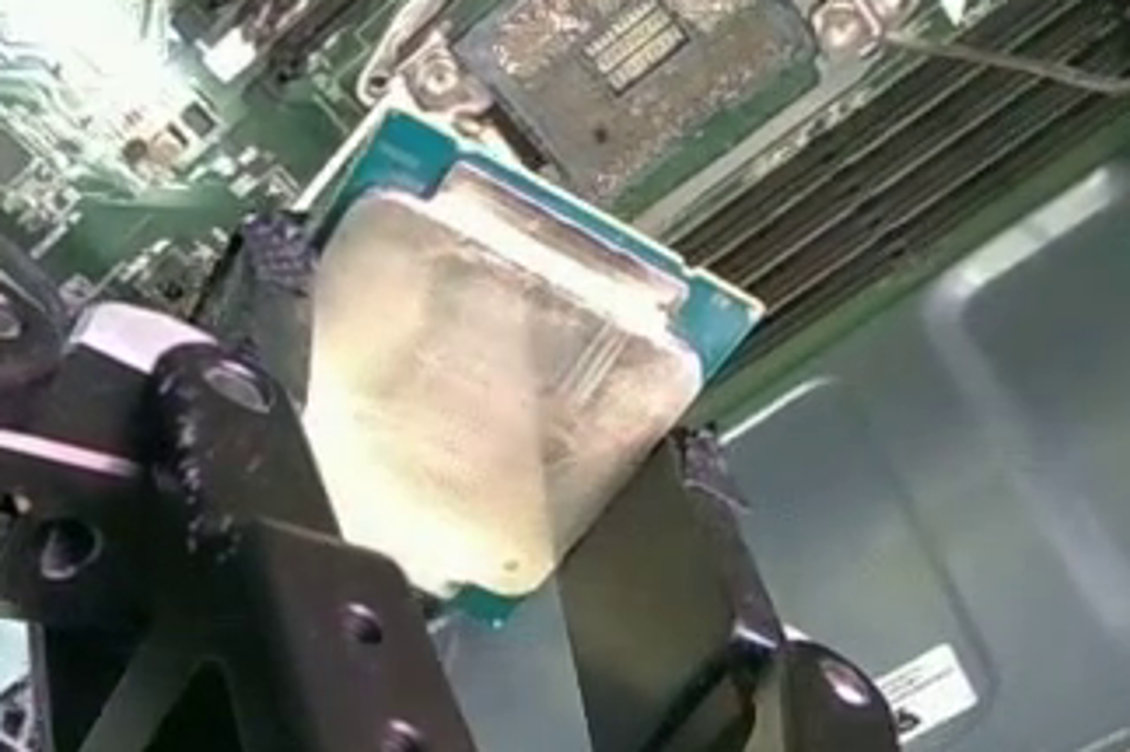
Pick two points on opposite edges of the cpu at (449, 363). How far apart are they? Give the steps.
Real size ≈ 4.1 cm
Edge pixels: (309, 283), (633, 470)
Size in the image = √((633 - 309)² + (470 - 283)²) = 374 px
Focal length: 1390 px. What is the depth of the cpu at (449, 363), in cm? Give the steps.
Depth = focal length × real size / size in the image = 1390 × 4.1 / 374 = 15.2 cm
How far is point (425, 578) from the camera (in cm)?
16.2
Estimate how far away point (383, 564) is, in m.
0.093
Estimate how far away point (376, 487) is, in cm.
15.4
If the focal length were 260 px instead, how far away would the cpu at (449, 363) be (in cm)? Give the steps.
Depth = focal length × real size / size in the image = 260 × 4.1 / 374 = 2.9 cm
